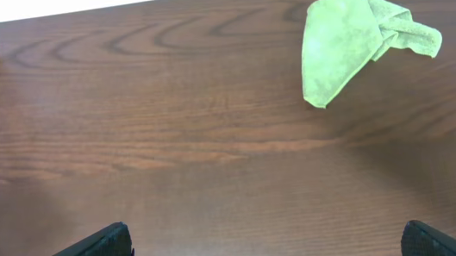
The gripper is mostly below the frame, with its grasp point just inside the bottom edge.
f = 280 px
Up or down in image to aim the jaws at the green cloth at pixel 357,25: up
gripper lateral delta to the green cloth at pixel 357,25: 14.3 cm to the right
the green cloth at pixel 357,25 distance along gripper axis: 39.1 cm
